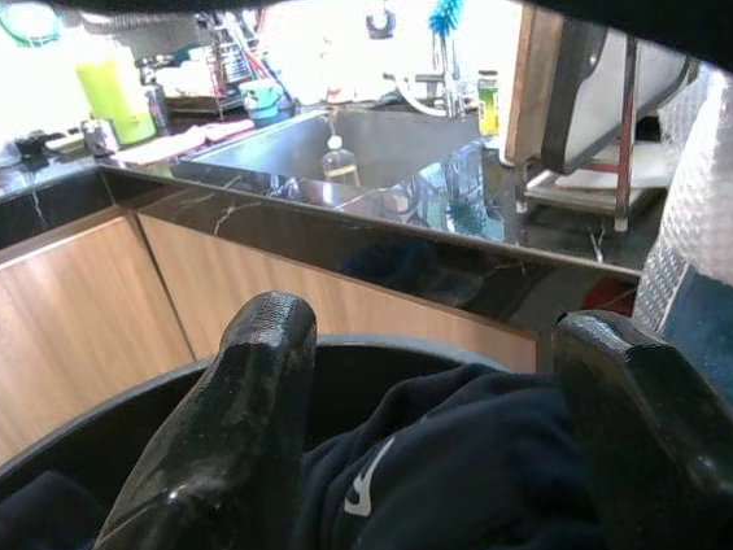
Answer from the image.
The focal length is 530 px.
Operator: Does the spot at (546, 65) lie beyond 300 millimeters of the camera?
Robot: Yes
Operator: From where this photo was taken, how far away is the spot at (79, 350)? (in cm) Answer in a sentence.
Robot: Looking through the camera, the spot at (79, 350) is about 119.1 centimeters away.
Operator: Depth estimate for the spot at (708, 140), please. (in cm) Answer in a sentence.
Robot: Measured from the camera, the spot at (708, 140) is 26.1 centimeters away.
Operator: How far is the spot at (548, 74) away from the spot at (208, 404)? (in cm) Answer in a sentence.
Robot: The real-world distance between the spot at (548, 74) and the spot at (208, 404) is approximately 46.1 centimeters.
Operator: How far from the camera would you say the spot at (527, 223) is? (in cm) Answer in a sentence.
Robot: In camera coordinates, the spot at (527, 223) has a depth of 54.6 centimeters.
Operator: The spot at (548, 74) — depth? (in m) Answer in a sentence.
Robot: The spot at (548, 74) appears at a camera distance of 0.447 meters.
